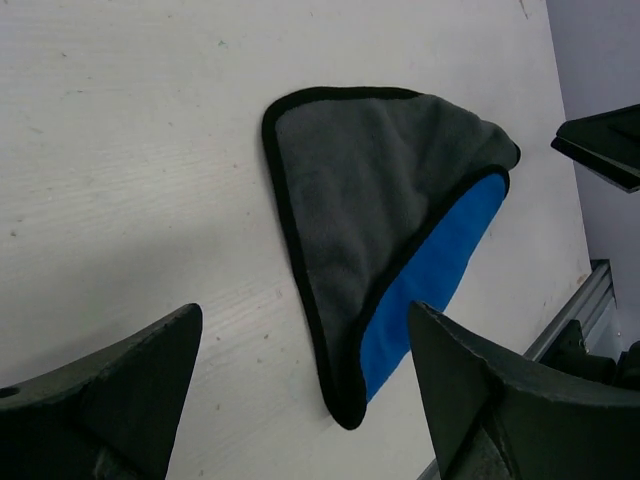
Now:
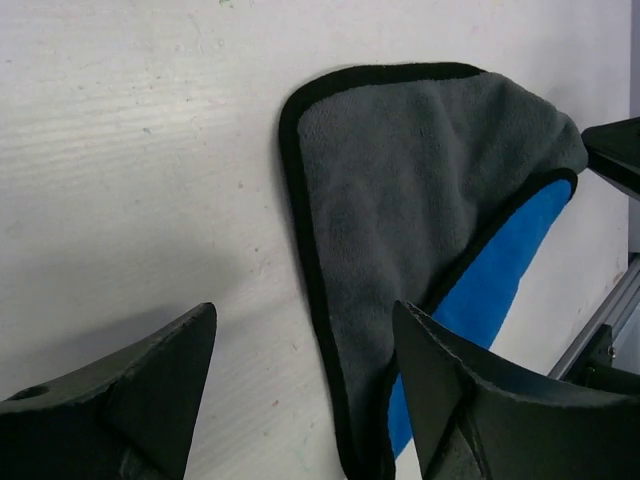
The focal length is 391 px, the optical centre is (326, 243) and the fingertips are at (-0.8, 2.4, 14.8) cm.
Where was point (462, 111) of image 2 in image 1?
[406, 123]
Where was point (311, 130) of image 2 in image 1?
[285, 129]
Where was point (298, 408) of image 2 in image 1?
[285, 344]
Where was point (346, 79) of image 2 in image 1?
[310, 95]
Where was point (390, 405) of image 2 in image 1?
[362, 349]
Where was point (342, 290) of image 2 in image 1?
[315, 250]
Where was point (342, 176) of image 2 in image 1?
[311, 164]
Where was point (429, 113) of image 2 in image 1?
[377, 122]
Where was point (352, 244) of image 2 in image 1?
[322, 215]
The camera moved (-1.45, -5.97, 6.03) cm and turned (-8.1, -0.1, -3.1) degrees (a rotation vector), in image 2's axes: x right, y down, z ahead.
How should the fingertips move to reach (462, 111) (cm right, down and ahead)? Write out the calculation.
Same point in image 1: (406, 123)
Lens distortion: small
Without the rotation = (406, 123) rotated by (8.1, 0.1, 3.1) degrees = (419, 64)
Shift in y = 64 - 111 = -47 px
Pixels from centre = 64 - 243 = -179 px
Depth = (focal length * move down - pixels from centre * move ahead) / shift = (391 * (-5.97) - (-179) * 6.03) / (-47) = (-2334.27 - (-1079.37)) / (-47) = -1254.9 / (-47) = 26.7 cm
Right of the camera = (x - centre x) * depth / focal length = (462 - 326) * 26.7 / 391 = 9.3 cm
Down from the camera = (y - centre y) * depth / focal length = (111 - 243) * 26.7 / 391 = -9.0 cm
From the fingertips = (right, down, depth) - fingertips = (9.3, -9.0, 26.7) - (-0.8, 2.4, 14.8) = (10.1, -11.4, 11.9) cm
Between the fingers? no
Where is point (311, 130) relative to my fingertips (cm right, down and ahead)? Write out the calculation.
Same point in image 1: (285, 129)
Lens distortion: small
Without the rotation = (285, 129) rotated by (8.1, 0.1, 3.1) degrees = (292, 64)
Shift in y = 64 - 130 = -66 px
Pixels from centre = 64 - 243 = -179 px
Depth = (focal length * move down - pixels from centre * move ahead) / shift = (391 * (-5.97) - (-179) * 6.03) / (-66) = (-2334.27 - (-1079.37)) / (-66) = -1254.9 / (-66) = 19.0 cm
Right of the camera = (x - centre x) * depth / focal length = (311 - 326) * 19.0 / 391 = -0.7 cm
Down from the camera = (y - centre y) * depth / focal length = (130 - 243) * 19.0 / 391 = -5.5 cm
From the fingertips = (right, down, depth) - fingertips = (-0.7, -5.5, 19.0) - (-0.8, 2.4, 14.8) = (0.1, -7.9, 4.2) cm
Between the fingers? no
